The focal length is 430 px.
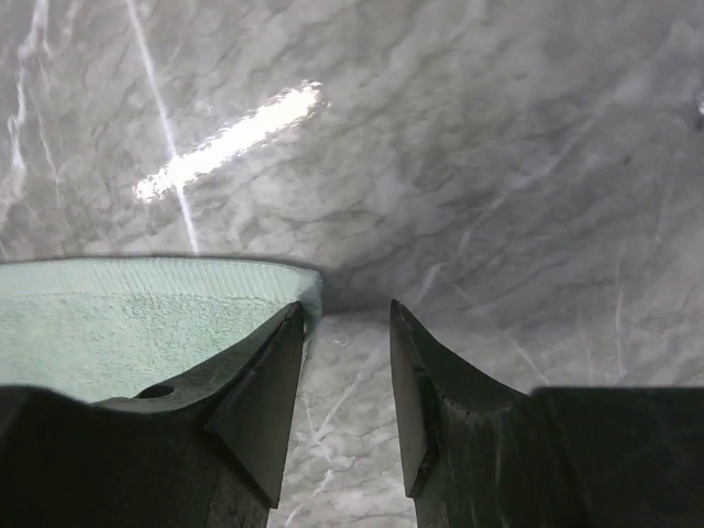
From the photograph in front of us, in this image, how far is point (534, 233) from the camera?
0.13 metres

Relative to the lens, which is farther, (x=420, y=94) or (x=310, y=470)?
(x=310, y=470)

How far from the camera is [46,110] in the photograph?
0.14m

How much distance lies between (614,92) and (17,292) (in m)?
0.22

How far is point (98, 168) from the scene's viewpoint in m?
0.15

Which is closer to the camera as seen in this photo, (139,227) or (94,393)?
(139,227)

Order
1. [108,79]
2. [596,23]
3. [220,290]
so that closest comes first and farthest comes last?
[596,23] < [108,79] < [220,290]

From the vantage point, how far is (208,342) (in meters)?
0.17

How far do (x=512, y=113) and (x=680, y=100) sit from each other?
4.3 cm

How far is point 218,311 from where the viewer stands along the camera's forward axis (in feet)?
0.53

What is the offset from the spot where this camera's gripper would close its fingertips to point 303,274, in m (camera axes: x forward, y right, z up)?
(0.001, -0.015, 0.014)

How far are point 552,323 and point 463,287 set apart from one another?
1.28 inches

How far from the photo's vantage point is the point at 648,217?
0.13m

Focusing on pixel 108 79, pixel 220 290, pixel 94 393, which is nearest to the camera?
pixel 108 79

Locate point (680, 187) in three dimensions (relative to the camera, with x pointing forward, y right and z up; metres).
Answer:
(0.123, 0.092, 0.022)

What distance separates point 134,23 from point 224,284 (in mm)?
86

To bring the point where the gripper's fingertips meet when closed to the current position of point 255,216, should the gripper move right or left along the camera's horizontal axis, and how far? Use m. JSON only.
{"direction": "left", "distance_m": 0.030}

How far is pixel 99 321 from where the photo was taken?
0.562 ft

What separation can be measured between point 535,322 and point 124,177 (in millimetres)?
147

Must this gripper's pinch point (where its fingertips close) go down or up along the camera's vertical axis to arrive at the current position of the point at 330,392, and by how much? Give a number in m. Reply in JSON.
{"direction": "down", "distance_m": 0.032}

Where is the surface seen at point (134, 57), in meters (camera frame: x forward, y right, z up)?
(0.130, -0.068, 0.062)

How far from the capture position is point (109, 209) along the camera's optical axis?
5.95 inches

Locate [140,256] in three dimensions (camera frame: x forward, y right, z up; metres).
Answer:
(0.157, -0.080, 0.002)

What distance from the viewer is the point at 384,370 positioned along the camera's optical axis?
6.35 inches

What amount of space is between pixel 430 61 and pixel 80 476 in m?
0.12

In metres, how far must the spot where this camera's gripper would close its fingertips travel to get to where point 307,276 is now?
0.02

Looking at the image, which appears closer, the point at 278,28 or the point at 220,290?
the point at 278,28
